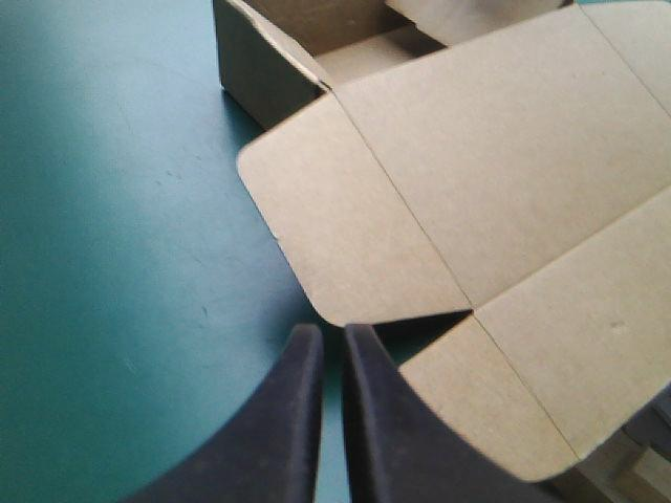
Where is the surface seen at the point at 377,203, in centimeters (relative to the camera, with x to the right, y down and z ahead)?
(2.5, -1.2, 27.6)

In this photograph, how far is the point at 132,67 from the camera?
495mm

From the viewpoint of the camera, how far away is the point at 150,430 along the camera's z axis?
0.284 metres

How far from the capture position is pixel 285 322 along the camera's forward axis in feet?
1.091

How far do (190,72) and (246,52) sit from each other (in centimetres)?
12.3

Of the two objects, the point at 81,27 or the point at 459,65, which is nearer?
the point at 459,65

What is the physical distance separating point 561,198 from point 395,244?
10.0 cm

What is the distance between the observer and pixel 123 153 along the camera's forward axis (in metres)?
0.420

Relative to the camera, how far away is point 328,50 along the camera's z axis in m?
0.505

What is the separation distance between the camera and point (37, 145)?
1.374ft

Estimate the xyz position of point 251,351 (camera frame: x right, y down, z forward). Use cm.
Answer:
(-4.9, 7.7, 31.8)

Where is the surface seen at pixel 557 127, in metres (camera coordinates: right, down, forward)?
(0.134, -0.059, 0.311)

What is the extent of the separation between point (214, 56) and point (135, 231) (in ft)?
0.746

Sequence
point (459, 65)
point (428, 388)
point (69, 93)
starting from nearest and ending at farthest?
point (428, 388) < point (459, 65) < point (69, 93)

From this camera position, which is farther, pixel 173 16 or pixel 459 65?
pixel 173 16

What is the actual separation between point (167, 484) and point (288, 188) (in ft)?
0.730

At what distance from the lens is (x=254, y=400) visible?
8.4 cm

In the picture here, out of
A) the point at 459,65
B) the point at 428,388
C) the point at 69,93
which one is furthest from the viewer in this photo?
the point at 69,93

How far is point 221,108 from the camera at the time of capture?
0.466 meters

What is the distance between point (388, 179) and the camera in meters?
0.282

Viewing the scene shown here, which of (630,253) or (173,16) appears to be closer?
(630,253)

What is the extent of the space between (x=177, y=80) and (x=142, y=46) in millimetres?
67

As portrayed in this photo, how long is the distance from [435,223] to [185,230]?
190mm
